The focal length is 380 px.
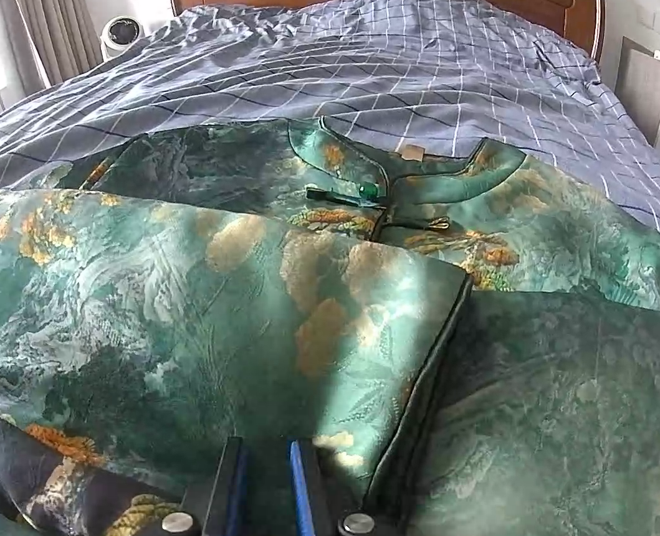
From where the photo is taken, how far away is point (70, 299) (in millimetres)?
127

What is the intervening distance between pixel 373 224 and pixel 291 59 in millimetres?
609

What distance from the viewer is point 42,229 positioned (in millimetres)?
158

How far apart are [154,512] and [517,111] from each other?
1.954 feet

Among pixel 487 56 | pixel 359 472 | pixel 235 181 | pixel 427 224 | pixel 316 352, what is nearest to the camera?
pixel 359 472

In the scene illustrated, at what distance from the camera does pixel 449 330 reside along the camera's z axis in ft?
0.369

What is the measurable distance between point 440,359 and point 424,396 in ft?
0.043

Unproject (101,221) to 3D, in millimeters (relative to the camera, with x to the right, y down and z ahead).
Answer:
(-103, -26, 154)

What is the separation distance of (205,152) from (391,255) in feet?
0.558

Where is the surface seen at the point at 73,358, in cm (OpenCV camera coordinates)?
(-9.3, 2.9, 11.4)

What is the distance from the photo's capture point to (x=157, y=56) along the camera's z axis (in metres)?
0.898

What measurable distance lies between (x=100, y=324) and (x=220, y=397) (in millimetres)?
55

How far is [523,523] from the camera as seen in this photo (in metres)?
0.082

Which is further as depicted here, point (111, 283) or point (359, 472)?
point (111, 283)

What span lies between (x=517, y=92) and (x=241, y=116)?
0.506 metres

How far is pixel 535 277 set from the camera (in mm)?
160

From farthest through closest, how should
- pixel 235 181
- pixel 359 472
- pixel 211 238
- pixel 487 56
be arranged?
1. pixel 487 56
2. pixel 235 181
3. pixel 211 238
4. pixel 359 472

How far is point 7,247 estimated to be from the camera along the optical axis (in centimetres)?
14.9

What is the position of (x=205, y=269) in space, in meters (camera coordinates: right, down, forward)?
(-0.043, 0.000, 0.130)

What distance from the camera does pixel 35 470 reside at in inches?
3.18

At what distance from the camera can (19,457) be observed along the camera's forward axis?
8.3cm

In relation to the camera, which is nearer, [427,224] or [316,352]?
[316,352]
